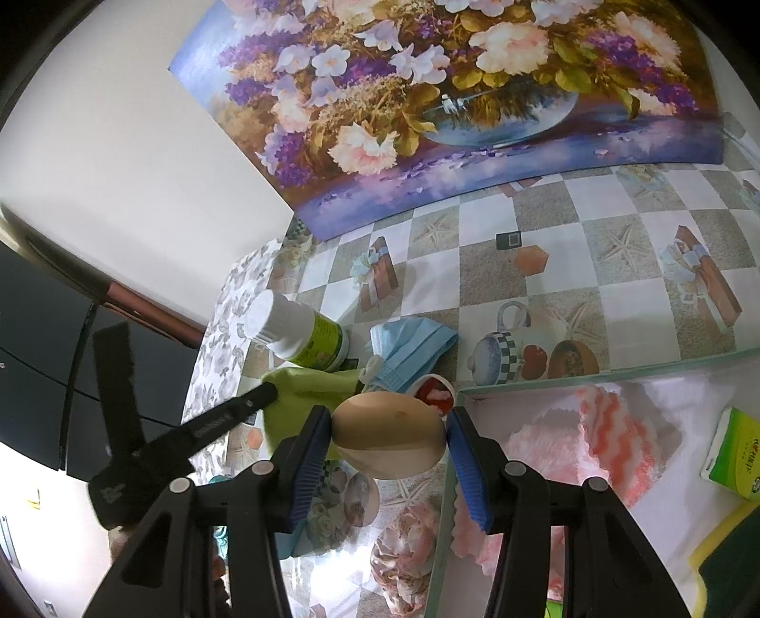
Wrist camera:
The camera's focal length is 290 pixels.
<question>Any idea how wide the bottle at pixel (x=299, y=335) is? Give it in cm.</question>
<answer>around 5.5 cm</answer>
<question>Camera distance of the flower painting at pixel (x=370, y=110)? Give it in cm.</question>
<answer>around 23.9 cm</answer>
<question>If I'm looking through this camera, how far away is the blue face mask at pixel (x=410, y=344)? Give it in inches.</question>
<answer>around 8.7 in</answer>
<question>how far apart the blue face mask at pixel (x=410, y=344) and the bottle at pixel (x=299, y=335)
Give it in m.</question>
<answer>around 0.102 m</answer>
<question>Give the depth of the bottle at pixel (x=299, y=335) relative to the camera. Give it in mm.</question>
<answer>around 255 mm</answer>
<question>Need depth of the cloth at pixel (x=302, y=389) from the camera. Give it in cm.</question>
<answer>around 23.0 cm</answer>
